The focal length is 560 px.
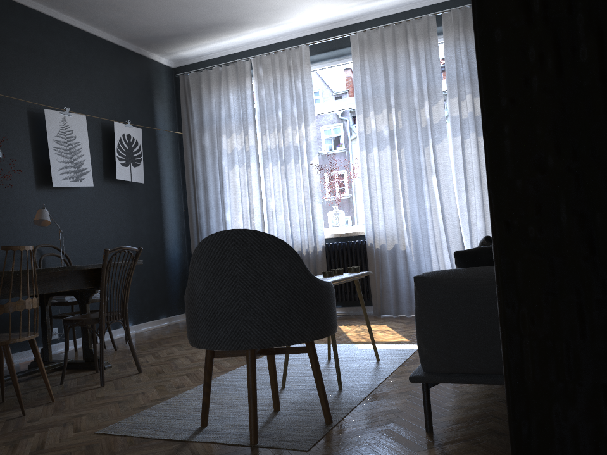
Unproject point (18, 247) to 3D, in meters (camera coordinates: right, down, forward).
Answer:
(-1.46, 0.10, 2.86)

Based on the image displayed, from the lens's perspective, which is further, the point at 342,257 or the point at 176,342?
the point at 342,257

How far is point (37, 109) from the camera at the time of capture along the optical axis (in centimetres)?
478

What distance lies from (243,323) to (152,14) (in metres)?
4.11

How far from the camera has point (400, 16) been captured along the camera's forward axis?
18.1 feet

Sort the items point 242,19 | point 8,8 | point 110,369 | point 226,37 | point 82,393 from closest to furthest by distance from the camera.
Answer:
point 82,393, point 110,369, point 8,8, point 242,19, point 226,37

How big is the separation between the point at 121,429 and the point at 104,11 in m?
4.05

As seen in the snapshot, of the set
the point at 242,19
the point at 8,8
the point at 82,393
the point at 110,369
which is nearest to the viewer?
the point at 82,393

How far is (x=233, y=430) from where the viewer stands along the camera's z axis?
89.6 inches

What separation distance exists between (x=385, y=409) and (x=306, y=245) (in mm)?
3394

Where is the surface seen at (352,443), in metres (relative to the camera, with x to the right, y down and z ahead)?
(0.18, 0.78, 2.02)

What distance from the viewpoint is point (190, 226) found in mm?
6291

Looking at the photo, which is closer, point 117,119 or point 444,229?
point 444,229

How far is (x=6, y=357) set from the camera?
2790 mm

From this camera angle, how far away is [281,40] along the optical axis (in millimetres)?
6040

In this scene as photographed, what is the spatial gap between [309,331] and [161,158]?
4.56 meters

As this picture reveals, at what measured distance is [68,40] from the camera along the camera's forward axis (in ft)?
17.0

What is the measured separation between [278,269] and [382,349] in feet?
6.06

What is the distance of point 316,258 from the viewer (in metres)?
5.65

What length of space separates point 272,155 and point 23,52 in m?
2.43

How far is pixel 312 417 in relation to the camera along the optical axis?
2.36 m

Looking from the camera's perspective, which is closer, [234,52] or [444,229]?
[444,229]

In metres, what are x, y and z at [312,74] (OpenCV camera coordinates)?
(0.10, -1.66, 6.14)
